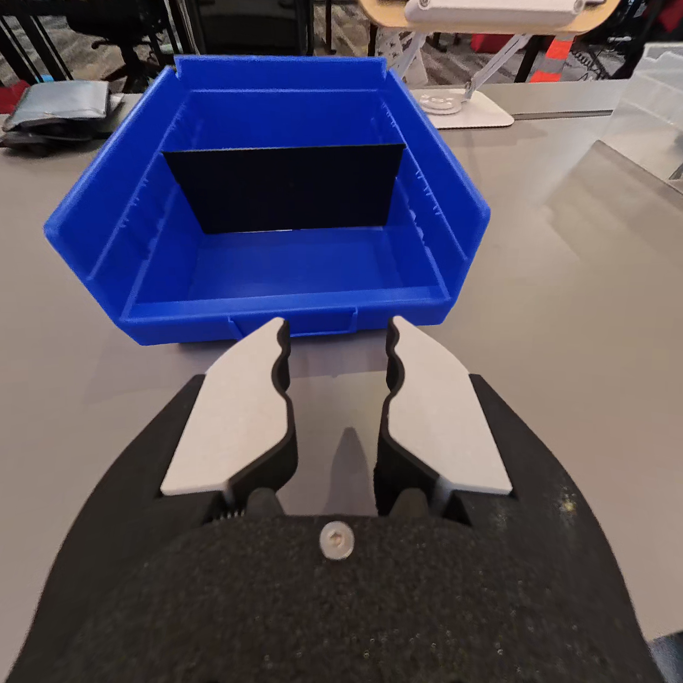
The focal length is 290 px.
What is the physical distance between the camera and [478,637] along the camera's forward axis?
39 mm

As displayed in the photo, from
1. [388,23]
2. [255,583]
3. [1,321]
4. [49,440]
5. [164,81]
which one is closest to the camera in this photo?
[255,583]

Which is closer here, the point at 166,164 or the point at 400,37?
the point at 166,164

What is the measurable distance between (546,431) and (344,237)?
0.234m

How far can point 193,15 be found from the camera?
3.989 ft

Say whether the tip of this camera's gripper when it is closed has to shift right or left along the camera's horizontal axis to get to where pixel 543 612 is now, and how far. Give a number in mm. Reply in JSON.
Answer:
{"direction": "right", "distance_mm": 30}

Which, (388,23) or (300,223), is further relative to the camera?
(388,23)

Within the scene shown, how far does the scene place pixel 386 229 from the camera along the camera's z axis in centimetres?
29.7

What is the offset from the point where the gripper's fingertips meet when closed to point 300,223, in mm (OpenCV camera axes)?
(-40, -108, 145)

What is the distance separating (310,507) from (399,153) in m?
0.273

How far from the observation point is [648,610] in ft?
0.455

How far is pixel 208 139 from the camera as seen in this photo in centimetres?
32.6

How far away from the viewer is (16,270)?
25.5cm

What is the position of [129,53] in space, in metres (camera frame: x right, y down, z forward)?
(-1.486, -2.018, 2.011)

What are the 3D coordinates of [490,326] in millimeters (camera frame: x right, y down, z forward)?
(122, -13, 234)

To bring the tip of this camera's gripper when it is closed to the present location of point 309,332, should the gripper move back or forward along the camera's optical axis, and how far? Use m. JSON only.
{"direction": "forward", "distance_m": 0.049}

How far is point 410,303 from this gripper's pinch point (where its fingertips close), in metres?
0.059

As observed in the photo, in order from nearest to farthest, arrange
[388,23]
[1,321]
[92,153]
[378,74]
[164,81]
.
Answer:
[1,321]
[164,81]
[378,74]
[388,23]
[92,153]

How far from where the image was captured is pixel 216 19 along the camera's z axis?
1240mm

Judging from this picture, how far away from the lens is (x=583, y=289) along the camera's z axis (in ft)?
0.853

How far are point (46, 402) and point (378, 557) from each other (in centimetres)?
24.5

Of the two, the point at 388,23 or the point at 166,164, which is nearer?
the point at 166,164

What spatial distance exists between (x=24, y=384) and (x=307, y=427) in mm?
196

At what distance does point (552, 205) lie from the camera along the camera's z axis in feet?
1.104

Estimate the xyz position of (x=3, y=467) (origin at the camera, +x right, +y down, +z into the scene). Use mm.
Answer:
(-196, 73, 166)

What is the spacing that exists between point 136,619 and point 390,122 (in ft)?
1.156

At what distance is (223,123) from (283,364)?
1.169ft
